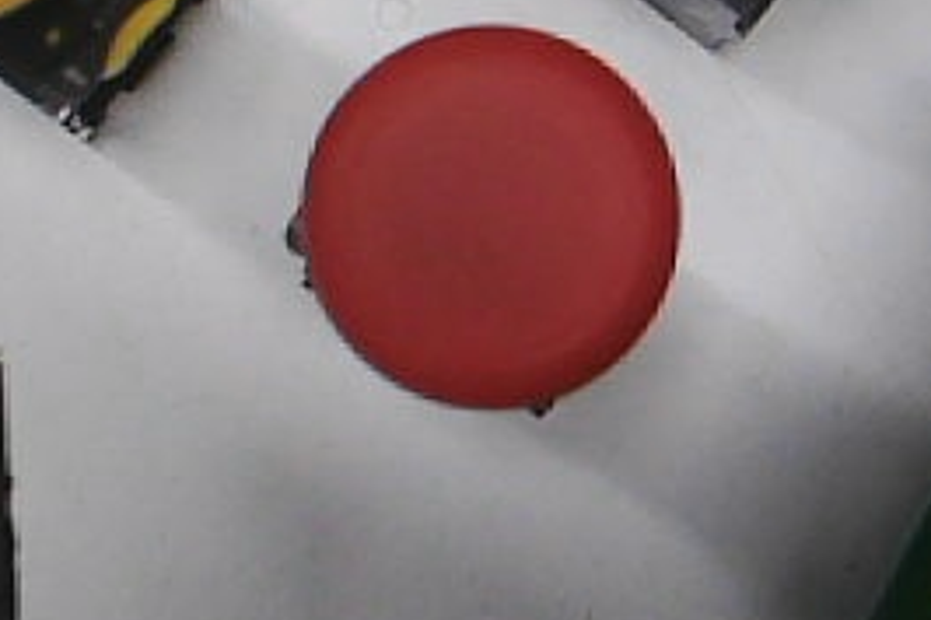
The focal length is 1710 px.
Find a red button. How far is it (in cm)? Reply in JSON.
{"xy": [491, 211], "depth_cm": 16.9}
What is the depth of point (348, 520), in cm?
23.5
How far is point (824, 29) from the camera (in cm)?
25.5
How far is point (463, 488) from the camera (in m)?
0.237
